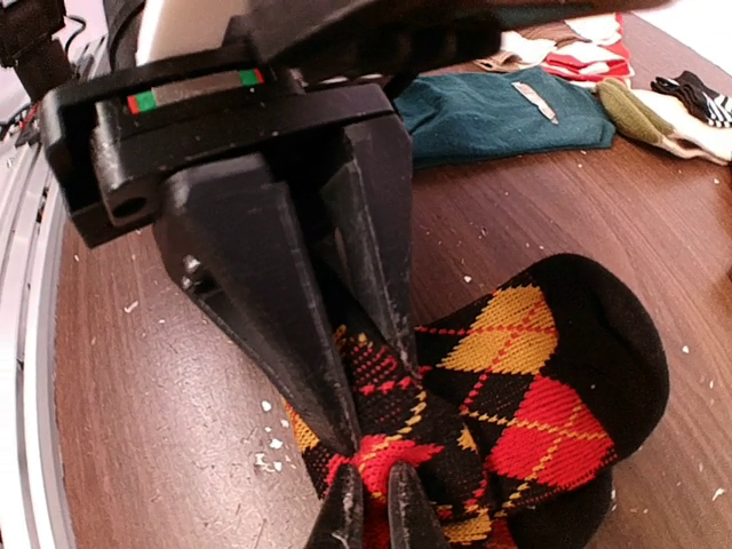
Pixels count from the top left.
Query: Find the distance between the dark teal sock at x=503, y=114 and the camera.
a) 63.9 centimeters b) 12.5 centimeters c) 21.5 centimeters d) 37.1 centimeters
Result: c
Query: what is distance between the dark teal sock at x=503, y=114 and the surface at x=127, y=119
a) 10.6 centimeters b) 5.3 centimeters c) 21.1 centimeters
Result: c
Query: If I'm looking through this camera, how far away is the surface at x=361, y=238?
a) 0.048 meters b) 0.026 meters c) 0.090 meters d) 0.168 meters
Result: c
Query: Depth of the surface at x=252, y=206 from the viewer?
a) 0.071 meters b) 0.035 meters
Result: a
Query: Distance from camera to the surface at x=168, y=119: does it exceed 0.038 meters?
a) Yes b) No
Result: a
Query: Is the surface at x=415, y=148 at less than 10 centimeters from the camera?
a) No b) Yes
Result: a
